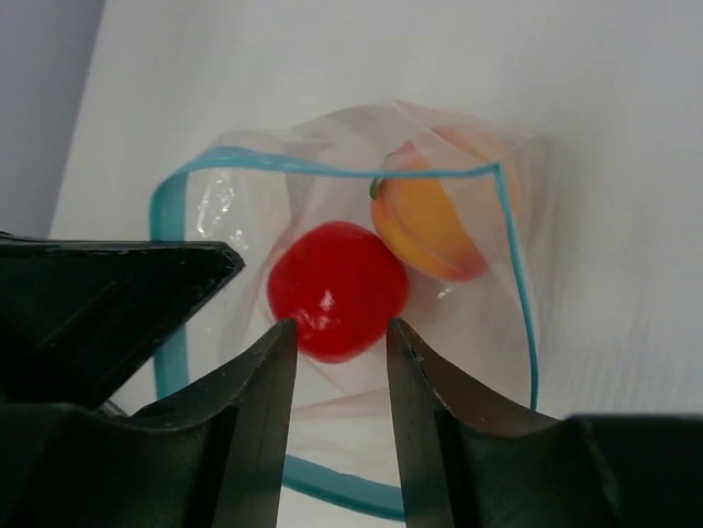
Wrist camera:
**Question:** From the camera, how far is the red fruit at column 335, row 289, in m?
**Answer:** 0.230 meters

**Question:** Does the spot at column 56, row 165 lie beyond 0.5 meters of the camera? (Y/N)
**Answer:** Y

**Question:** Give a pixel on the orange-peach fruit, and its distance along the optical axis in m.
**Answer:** column 423, row 227, 0.221 meters

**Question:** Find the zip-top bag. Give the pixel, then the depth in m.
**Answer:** column 235, row 182, 0.388 meters

